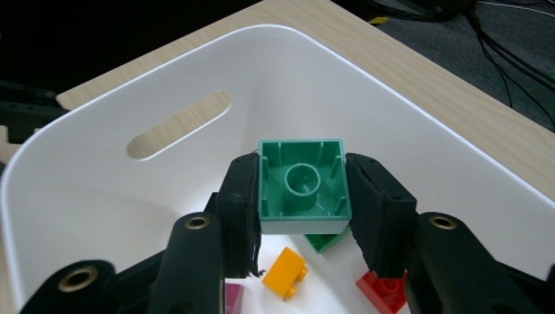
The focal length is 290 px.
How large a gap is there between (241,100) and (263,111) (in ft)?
0.081

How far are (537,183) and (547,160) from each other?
3.5 centimetres

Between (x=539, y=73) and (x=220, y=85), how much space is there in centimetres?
152.6

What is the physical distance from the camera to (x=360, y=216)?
86 millimetres

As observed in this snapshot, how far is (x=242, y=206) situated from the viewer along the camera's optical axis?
0.072 m

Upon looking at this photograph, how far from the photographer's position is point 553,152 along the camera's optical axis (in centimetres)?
29.5

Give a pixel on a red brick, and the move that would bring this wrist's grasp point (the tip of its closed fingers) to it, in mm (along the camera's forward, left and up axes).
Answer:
(382, 289), offset (93, -68, -90)

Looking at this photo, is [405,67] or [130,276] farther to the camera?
[405,67]

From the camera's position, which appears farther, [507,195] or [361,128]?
[361,128]

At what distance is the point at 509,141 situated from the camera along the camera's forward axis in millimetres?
304

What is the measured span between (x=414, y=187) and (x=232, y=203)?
14.0 centimetres

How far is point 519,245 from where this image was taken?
0.135 metres

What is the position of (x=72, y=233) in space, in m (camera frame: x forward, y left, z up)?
(0.154, 0.112, -0.042)

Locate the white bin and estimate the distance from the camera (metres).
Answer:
(80, 190), 0.173 metres

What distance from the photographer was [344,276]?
0.767ft

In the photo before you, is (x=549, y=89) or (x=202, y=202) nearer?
(x=202, y=202)

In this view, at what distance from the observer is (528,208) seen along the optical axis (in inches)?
4.80

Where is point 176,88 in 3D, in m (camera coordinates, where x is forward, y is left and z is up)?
(0.183, 0.065, 0.044)

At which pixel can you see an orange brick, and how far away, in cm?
[286,271], 21.1 cm

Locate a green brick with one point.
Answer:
[301, 187]

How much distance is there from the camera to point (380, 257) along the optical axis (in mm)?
76
